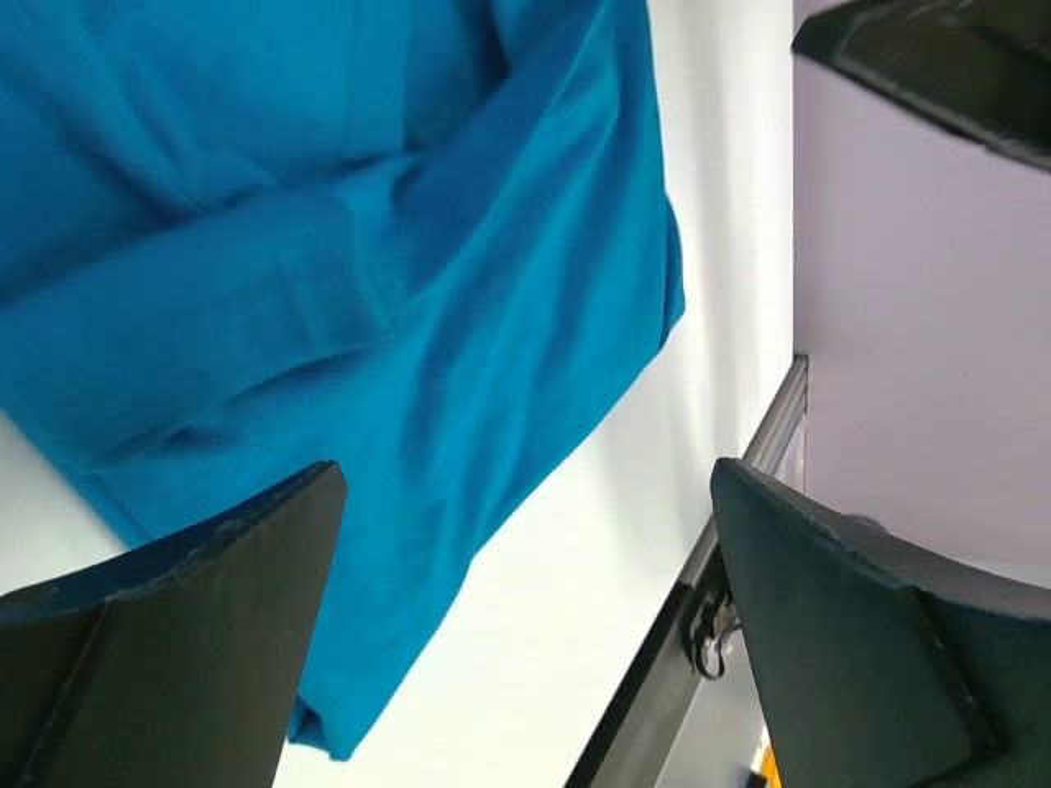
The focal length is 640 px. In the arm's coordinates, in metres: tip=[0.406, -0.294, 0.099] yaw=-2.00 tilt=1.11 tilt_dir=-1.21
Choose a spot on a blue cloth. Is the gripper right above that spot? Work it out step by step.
Blue cloth: at (322, 245)
Where the gripper would land: (320, 424)
Gap right in the image ≈ -0.008 m
Gap up in the image ≈ 0.051 m
Image right, in the arm's axes = (cos(yaw), sin(yaw)) = (cos(-2.00), sin(-2.00)) = (-0.416, -0.909)
Image up, in the arm's axes = (-sin(yaw), cos(yaw)) = (0.909, -0.416)
Move = gap right · image right + gap up · image up = -0.008 · (-0.416, -0.909) + 0.051 · (0.909, -0.416) = (0.050, -0.014) m
Goal = tip + move = (0.406, -0.294) + (0.050, -0.014) = (0.456, -0.308) m
Distance to move = √(0.050² + (-0.014)²) = 0.052 m
Lined up (within 0.02 m)? 0.052 ≥ 0.02, so no
